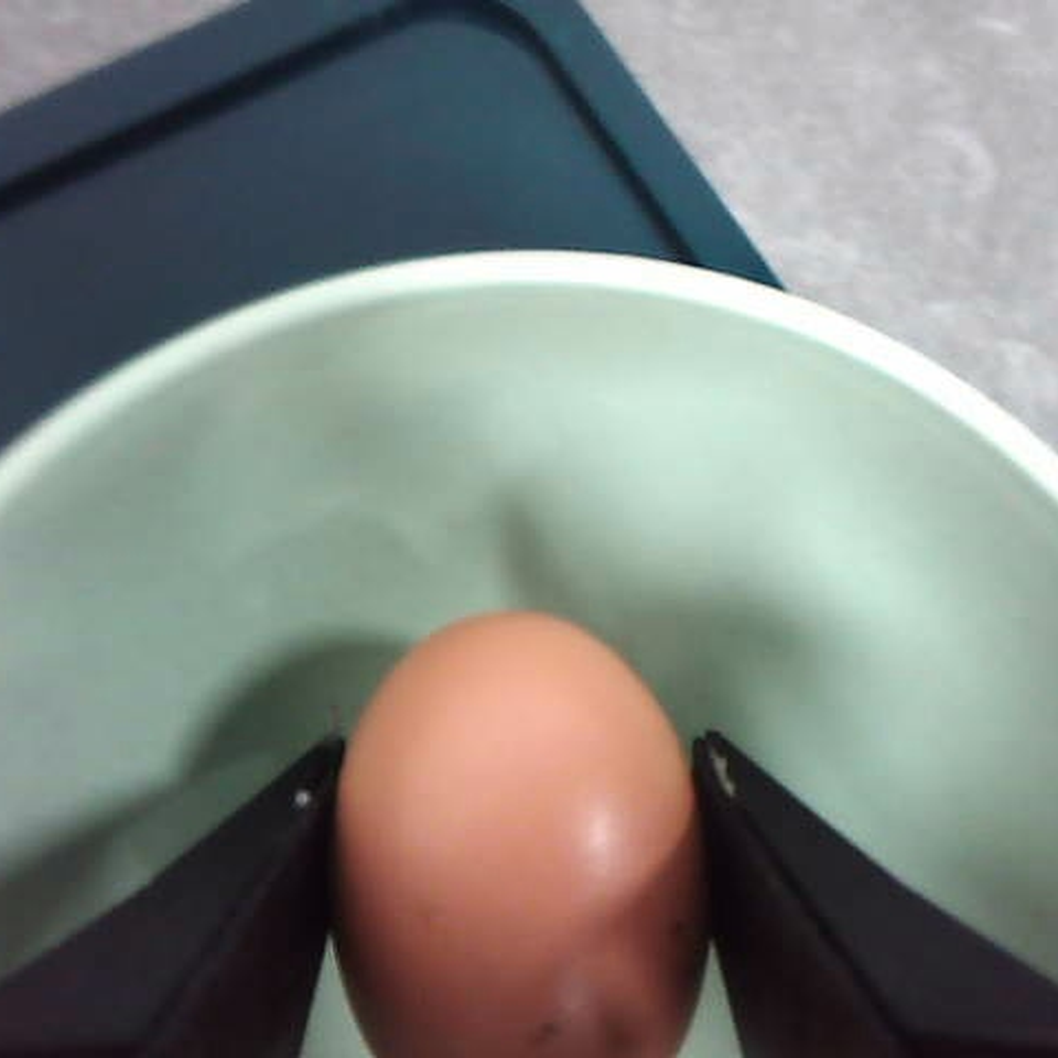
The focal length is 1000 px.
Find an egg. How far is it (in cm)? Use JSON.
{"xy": [523, 891], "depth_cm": 9.7}
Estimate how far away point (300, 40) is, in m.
0.168
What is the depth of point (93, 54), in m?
0.170
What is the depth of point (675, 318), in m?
0.105
